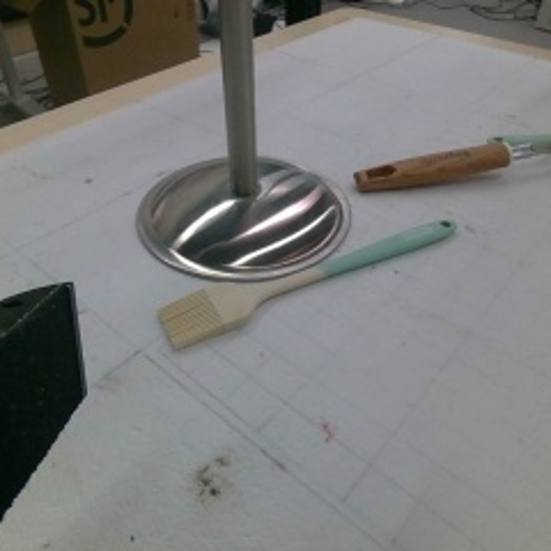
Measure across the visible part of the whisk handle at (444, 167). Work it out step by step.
Real size ≈ 12.1 cm
Edges: (357, 183), (511, 155)
Apparent size = √((511 - 357)² + (183 - 155)²) = 157 px
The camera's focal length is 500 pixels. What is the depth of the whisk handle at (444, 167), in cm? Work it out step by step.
Distance = focal length × real size / apparent size = 500 × 12.1 / 157 = 38.5 cm
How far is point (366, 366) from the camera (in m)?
0.254
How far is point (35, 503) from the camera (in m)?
0.201
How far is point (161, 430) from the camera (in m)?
0.226
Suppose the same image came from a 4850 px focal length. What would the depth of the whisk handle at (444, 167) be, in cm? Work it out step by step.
Distance = focal length × real size / apparent size = 4850 × 12.1 / 157 = 373.8 cm
